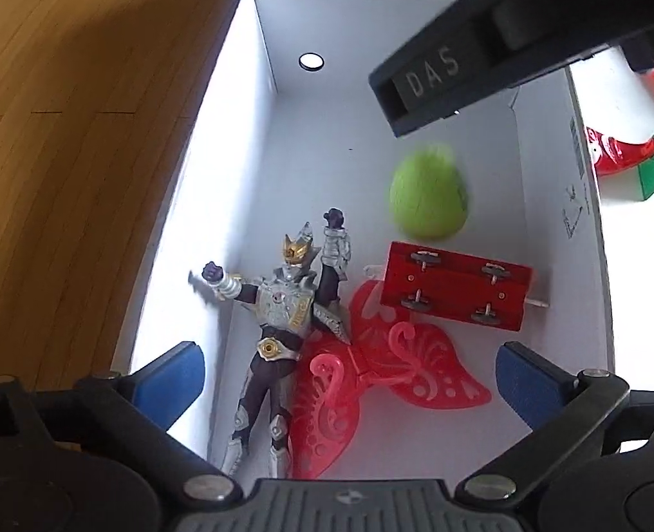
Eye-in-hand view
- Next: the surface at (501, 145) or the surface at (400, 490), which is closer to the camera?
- The surface at (400, 490).
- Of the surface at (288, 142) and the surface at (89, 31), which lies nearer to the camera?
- The surface at (288, 142).
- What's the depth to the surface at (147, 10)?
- 91.2 centimetres.
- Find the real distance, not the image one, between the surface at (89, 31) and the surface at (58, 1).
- 26.0 centimetres.
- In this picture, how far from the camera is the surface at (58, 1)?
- 99.8 centimetres.
